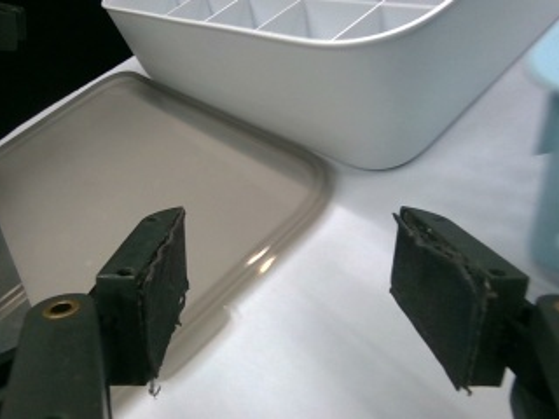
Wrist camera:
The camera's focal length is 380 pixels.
Along the viewing direction, how far away is the box located at (343,79) (inches)? A rough figure will do. 7 in
How far away does the surface at (498,39) sit from the point where this was shot (inches)? A rough figure will do. 8 in
Would you say the surface at (51,238) lies more than 20 in from where the camera is? No
please estimate depth for the surface at (470,107)
Measure in inches. A rough figure will do. 9 in
